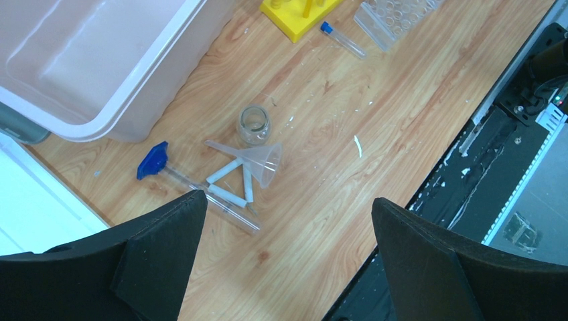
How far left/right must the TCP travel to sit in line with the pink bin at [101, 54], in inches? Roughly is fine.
11 in to the left

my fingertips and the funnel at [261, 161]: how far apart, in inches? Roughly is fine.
10 in

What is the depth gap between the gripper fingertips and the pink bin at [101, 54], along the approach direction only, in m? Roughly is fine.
0.29 m

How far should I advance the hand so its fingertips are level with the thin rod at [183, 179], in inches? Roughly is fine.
6 in

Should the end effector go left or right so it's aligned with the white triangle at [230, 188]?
left

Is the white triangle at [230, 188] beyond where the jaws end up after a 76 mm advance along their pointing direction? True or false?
true

